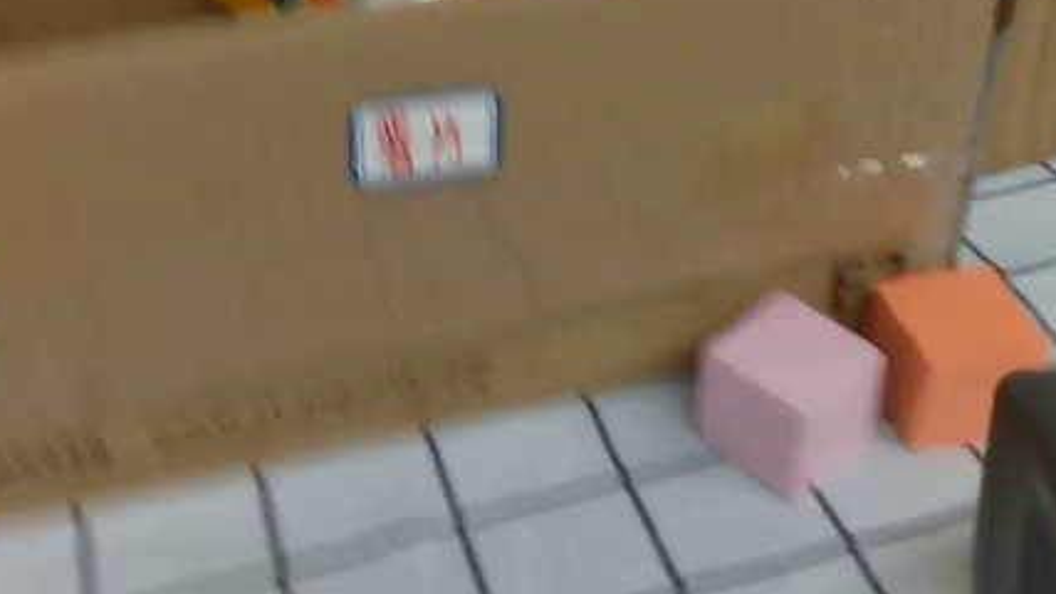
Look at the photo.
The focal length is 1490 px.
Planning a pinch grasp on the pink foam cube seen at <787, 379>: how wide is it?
5.6 centimetres
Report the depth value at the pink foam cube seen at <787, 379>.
40.1 centimetres
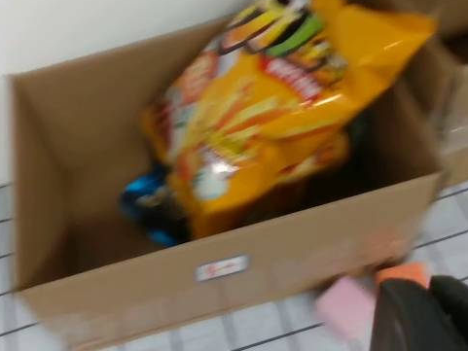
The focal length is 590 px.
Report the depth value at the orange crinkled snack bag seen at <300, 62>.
45.1 centimetres
